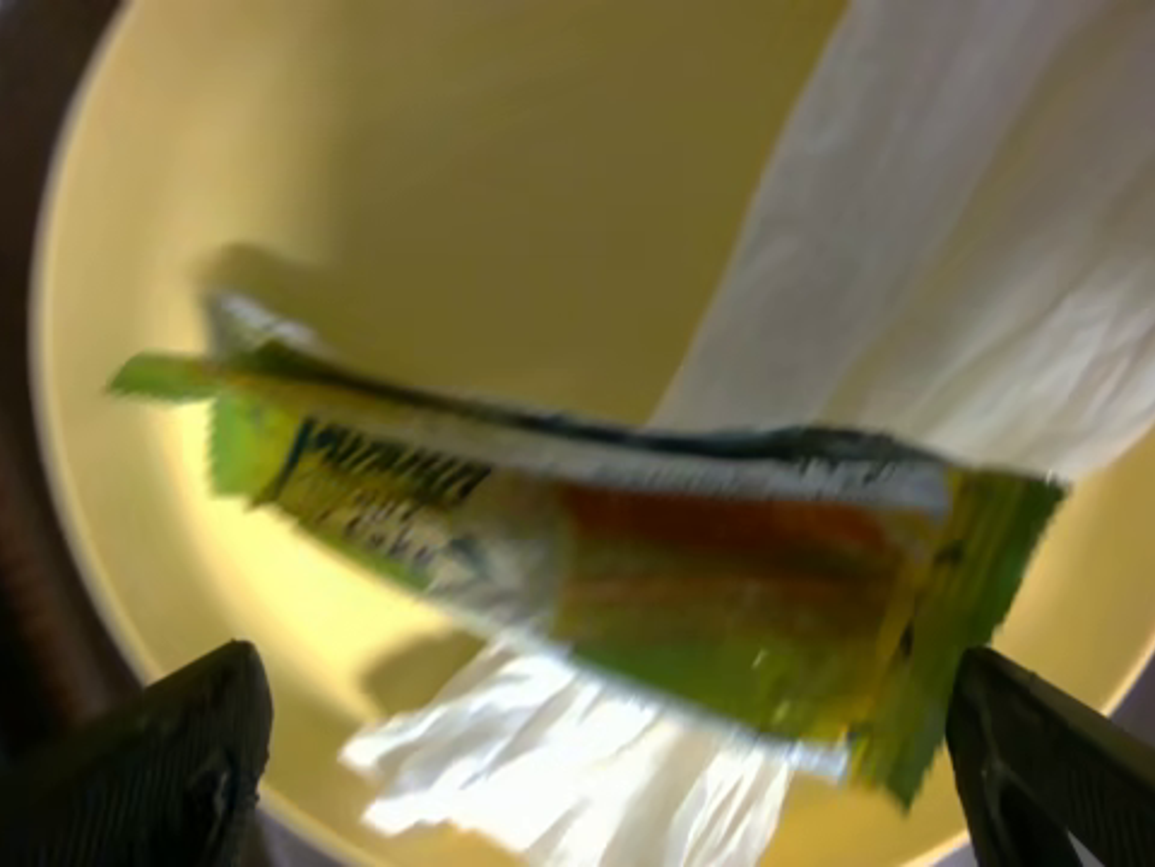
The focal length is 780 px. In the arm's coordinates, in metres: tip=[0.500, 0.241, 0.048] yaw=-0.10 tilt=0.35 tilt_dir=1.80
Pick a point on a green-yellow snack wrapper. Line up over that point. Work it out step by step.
Green-yellow snack wrapper: at (768, 569)
Where the gripper would land: (610, 668)
Gap right in the picture ≈ 0.022 m
Gap up in the picture ≈ 0.014 m
Picture right, in the arm's axes = (cos(yaw), sin(yaw)) = (cos(-0.10), sin(-0.10)) = (0.995, -0.100)
Picture up, in the arm's axes = (-sin(yaw), cos(yaw)) = (0.100, 0.995)
Move = gap right × picture right + gap up × picture up = 0.022 × (0.995, -0.100) + 0.014 × (0.100, 0.995) = (0.023, 0.012) m
New position = tip + move = (0.500, 0.241) + (0.023, 0.012) = (0.523, 0.253) m
Distance to move = √(0.023² + 0.012²) = 0.026 m
Lined up before the move (within 0.02 m)? 0.026 ≥ 0.02, so no
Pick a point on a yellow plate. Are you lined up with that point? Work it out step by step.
Yellow plate: at (453, 169)
Where the gripper would land: (610, 668)
Gap right in the picture ≈ -0.032 m
Gap up in the picture ≈ 0.076 m
Picture right, in the arm's axes = (cos(yaw), sin(yaw)) = (cos(-0.10), sin(-0.10)) = (0.995, -0.100)
Picture up, in the arm's axes = (-sin(yaw), cos(yaw)) = (0.100, 0.995)
Move = gap right × picture right + gap up × picture up = -0.032 × (0.995, -0.100) + 0.076 × (0.100, 0.995) = (-0.024, 0.079) m
New position = tip + move = (0.500, 0.241) + (-0.024, 0.079) = (0.476, 0.320) m
Distance to move = √((-0.024)² + 0.079²) = 0.083 m
Lined up (within 0.02 m)? 0.083 ≥ 0.02, so no
